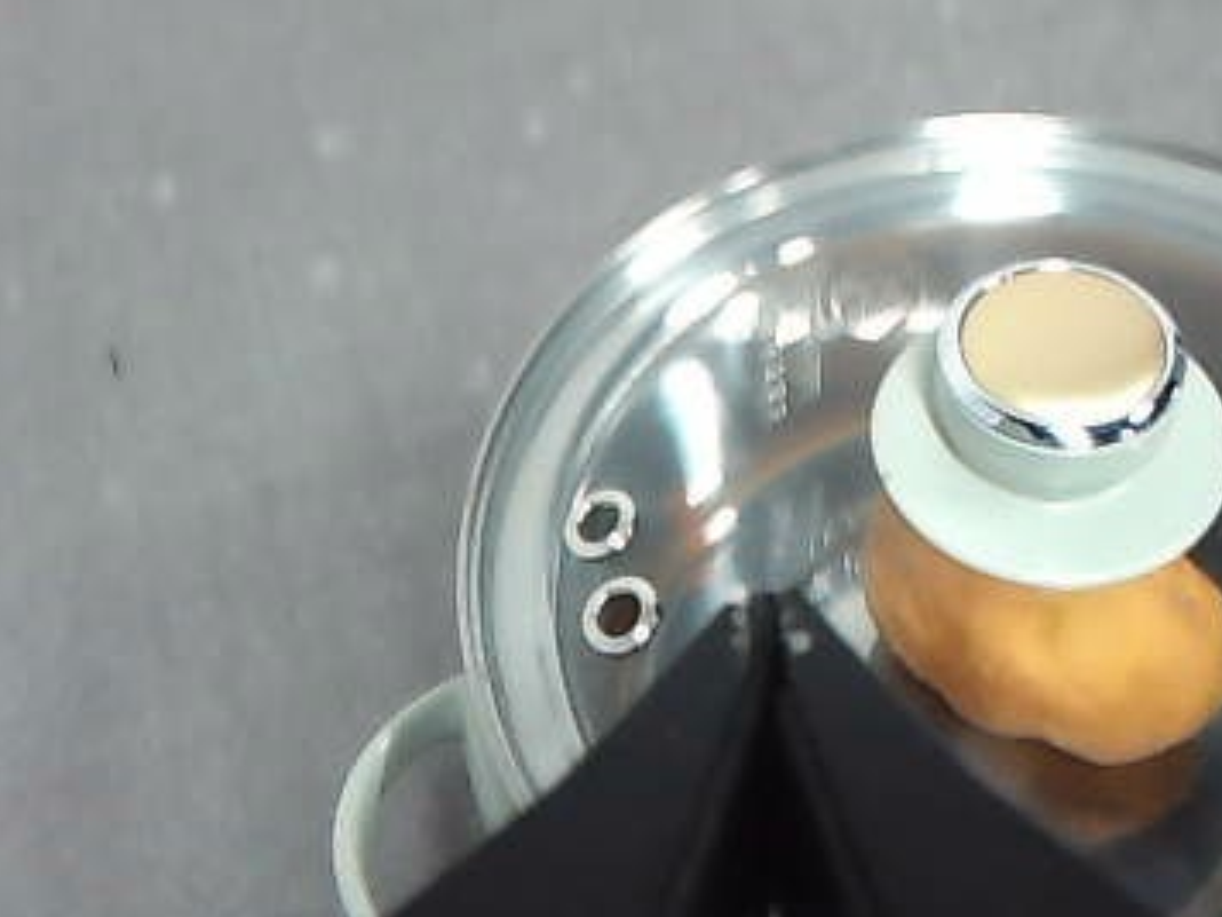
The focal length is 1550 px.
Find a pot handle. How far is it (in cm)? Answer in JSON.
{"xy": [434, 722], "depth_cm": 33.4}
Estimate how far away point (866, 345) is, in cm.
40.9
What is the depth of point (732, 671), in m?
0.11
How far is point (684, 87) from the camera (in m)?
0.64
